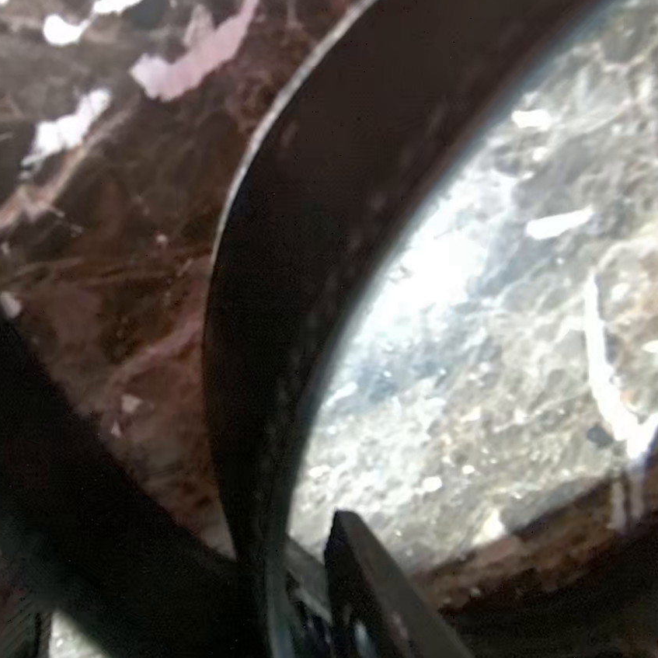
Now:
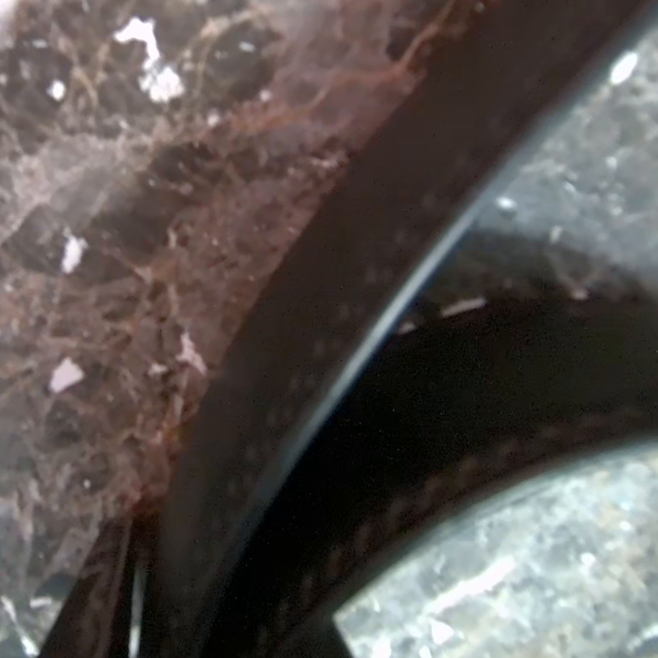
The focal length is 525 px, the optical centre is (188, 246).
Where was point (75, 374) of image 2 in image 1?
out of view
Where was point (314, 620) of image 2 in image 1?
on the gripper
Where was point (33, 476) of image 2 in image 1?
out of view
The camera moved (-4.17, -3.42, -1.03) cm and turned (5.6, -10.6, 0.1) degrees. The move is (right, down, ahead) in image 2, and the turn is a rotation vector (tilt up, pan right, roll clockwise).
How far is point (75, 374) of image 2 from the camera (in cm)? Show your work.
Same point in image 1: out of view, so can't triangulate
Depth ≈ 8.8 cm
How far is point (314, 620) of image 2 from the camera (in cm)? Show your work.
Same point in image 1: it moves with the camera, so can't triangulate
Depth ≈ 6.2 cm
